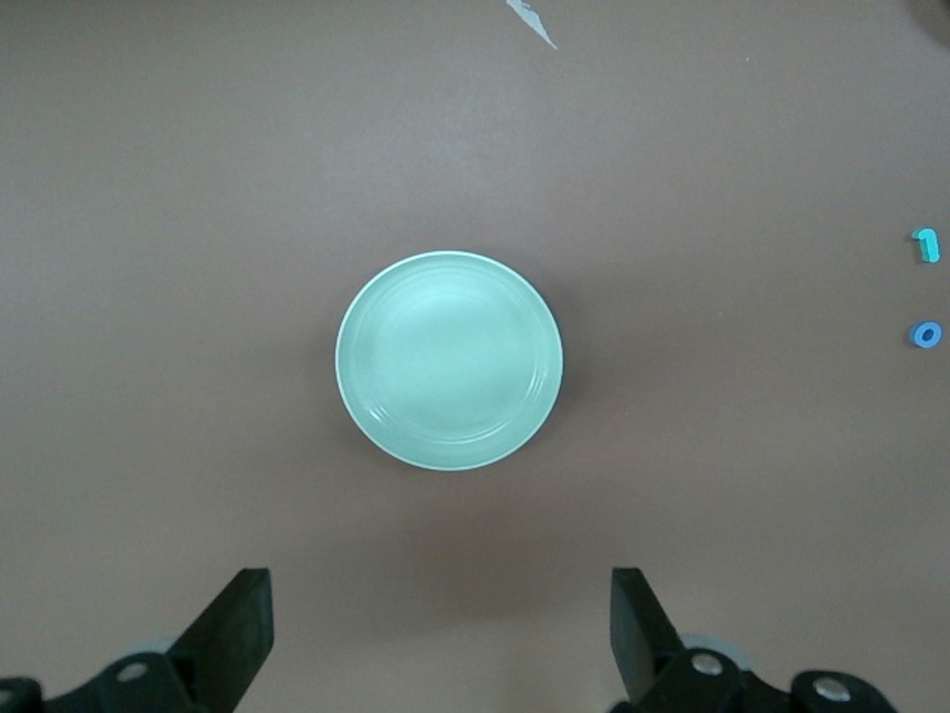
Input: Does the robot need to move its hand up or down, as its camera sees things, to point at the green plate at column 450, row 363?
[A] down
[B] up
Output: B
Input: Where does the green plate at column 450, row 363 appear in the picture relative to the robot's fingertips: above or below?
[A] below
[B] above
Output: B
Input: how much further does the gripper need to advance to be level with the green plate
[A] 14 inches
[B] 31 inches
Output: A
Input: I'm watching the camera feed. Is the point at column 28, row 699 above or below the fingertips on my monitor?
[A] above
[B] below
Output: B
